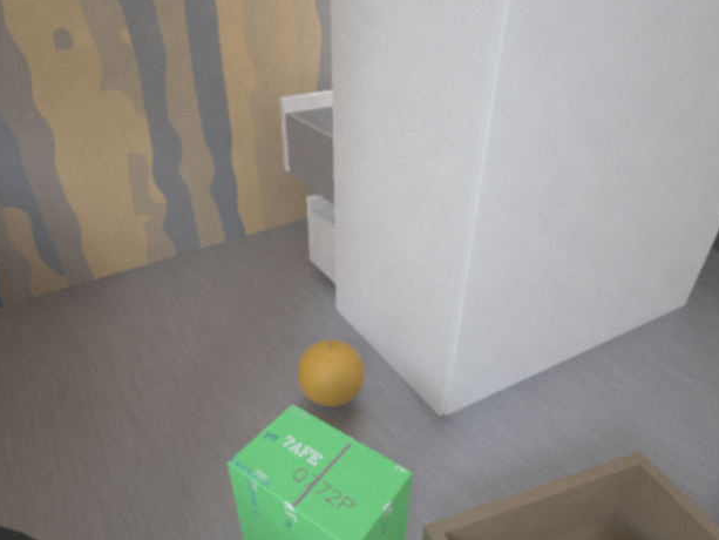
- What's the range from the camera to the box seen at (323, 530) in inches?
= 10.5
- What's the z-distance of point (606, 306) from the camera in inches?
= 24.9
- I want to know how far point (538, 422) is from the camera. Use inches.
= 21.8
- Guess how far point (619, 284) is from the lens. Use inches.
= 24.5
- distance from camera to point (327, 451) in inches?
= 12.3
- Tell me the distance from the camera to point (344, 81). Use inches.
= 21.8
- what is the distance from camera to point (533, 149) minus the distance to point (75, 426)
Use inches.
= -3.8
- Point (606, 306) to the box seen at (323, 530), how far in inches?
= 19.4
